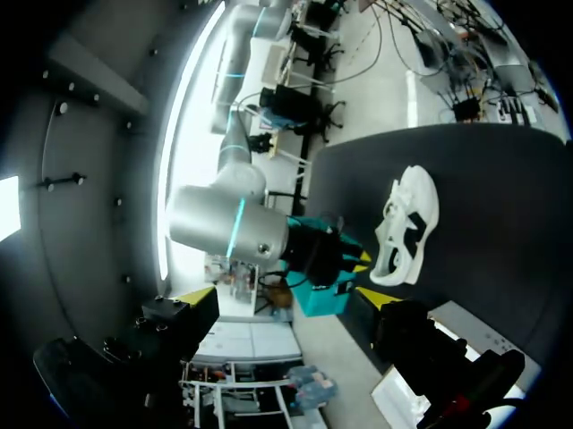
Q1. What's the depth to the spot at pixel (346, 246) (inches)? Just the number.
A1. 13.5

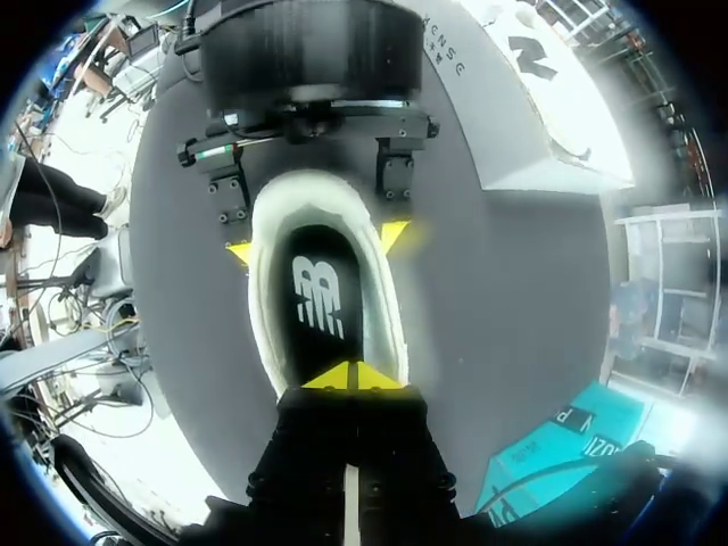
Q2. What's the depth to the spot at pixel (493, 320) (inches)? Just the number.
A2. 8.6

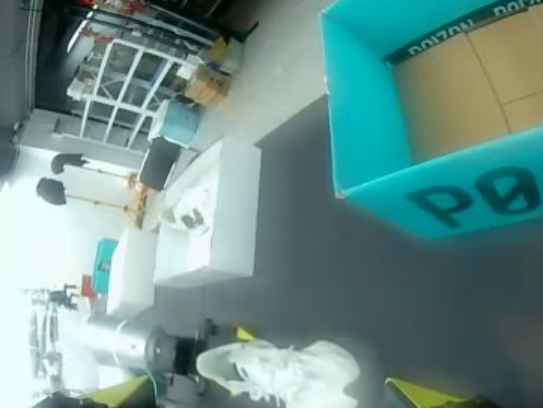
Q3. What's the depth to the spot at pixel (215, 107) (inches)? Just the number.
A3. 135.5

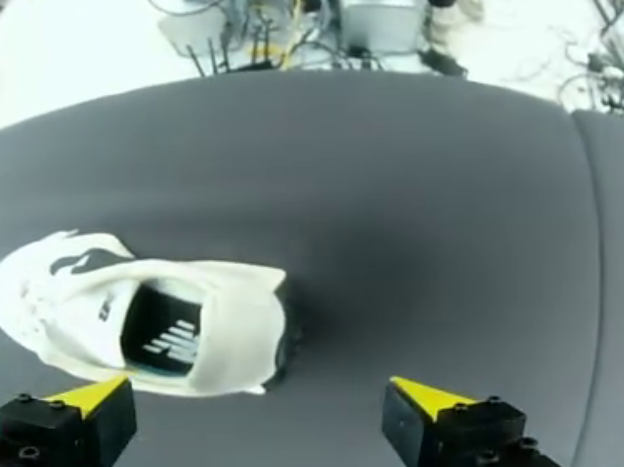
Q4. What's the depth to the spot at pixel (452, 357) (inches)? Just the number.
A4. 9.3

